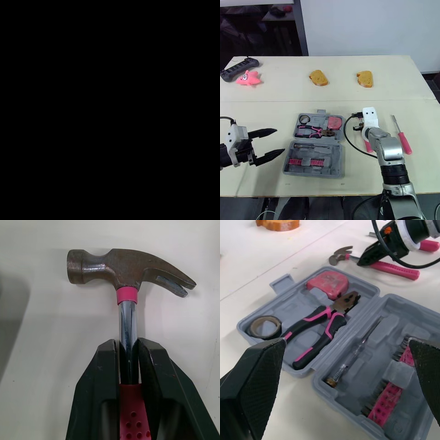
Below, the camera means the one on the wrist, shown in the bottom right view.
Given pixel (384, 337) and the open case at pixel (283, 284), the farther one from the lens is the open case at pixel (283, 284).
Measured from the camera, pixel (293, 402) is 0.194 metres away.
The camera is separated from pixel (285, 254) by 0.402 metres.
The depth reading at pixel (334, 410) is 0.189 metres.
